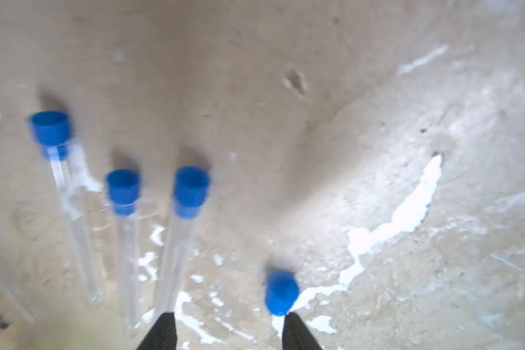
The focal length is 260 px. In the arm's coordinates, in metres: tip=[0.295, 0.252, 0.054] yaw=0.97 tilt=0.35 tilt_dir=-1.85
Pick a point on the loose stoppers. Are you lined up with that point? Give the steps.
Loose stoppers: pixel (280, 294)
Going straight down, the gripper lands at: (259, 239)
Error right in the image ≈ 0.014 m
Error up in the image ≈ -0.026 m
Image right, in the arm's axes = (cos(yaw), sin(yaw)) = (cos(0.97), sin(0.97)) = (0.565, 0.825)
Image up, in the arm's axes = (-sin(yaw), cos(yaw)) = (-0.825, 0.565)
Move = error right × image right + error up × image up = 0.014 × (0.565, 0.825) + (-0.026) × (-0.825, 0.565) = (0.029, -0.003) m
Goal = tip + move = (0.295, 0.252) + (0.029, -0.003) = (0.324, 0.249) m
Length of the move = √(0.029² + (-0.003)²) = 0.029 m
Lined up (within 0.02 m)? 0.029 ≥ 0.02, so no
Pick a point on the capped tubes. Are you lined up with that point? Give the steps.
Capped tubes: pixel (126, 251)
Going straight down, the gripper lands at: (259, 239)
Error right in the image ≈ -0.089 m
Error up in the image ≈ -0.038 m
Image right, in the arm's axes = (cos(yaw), sin(yaw)) = (cos(0.97), sin(0.97)) = (0.565, 0.825)
Image up, in the arm's axes = (-sin(yaw), cos(yaw)) = (-0.825, 0.565)
Move = error right × image right + error up × image up = -0.089 × (0.565, 0.825) + (-0.038) × (-0.825, 0.565) = (-0.019, -0.095) m
Goal = tip + move = (0.295, 0.252) + (-0.019, -0.095) = (0.276, 0.157) m
Length of the move = √((-0.019)² + (-0.095)²) = 0.097 m
Lined up (within 0.02 m)? 0.097 ≥ 0.02, so no
